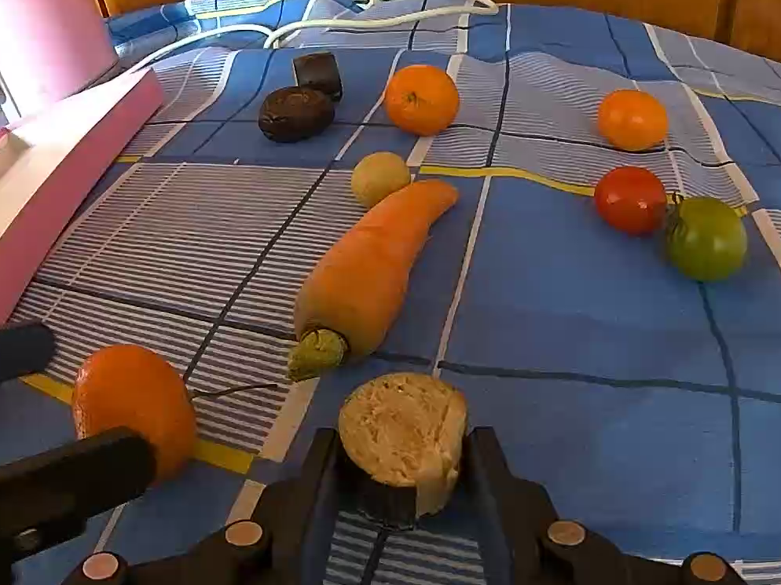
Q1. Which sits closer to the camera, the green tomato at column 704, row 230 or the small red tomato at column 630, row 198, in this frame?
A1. green tomato

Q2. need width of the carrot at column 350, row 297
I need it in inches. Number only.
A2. 1.1

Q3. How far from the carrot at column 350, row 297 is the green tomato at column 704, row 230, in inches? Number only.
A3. 4.9

